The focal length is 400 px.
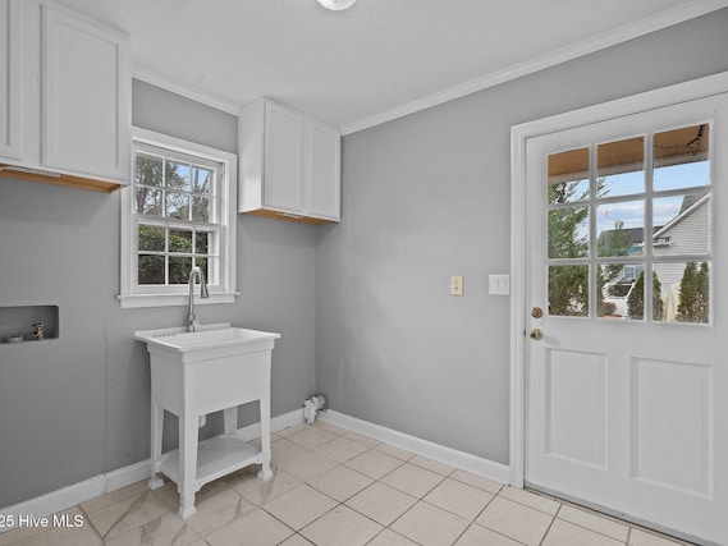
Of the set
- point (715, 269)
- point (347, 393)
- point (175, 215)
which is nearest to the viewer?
point (715, 269)

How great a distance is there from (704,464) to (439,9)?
2.40 meters

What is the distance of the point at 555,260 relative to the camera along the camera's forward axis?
216cm

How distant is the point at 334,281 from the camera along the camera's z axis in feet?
10.8

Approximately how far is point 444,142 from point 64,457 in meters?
2.83

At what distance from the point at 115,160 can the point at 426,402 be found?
2.31 m

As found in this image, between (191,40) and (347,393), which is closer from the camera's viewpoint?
(191,40)

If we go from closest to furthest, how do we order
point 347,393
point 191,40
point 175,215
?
1. point 191,40
2. point 175,215
3. point 347,393

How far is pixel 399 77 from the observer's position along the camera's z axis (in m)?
2.42

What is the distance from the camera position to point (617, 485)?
1.95m

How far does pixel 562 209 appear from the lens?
7.03 ft

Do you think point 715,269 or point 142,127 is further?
point 142,127

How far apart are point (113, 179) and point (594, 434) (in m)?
2.79

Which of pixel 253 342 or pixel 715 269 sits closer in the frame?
pixel 715 269

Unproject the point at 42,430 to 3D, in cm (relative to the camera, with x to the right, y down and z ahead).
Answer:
(-163, 80, 206)

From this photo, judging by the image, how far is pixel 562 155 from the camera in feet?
7.05

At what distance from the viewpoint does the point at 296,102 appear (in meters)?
2.80

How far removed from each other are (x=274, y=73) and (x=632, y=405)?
2.68 metres

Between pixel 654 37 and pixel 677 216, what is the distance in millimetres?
869

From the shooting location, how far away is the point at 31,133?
70.4 inches

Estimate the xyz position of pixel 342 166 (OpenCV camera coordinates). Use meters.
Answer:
(-0.18, -0.87, 3.24)

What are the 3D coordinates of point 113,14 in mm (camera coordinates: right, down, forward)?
(-1184, -1223, 1907)

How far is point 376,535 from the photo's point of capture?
6.16ft
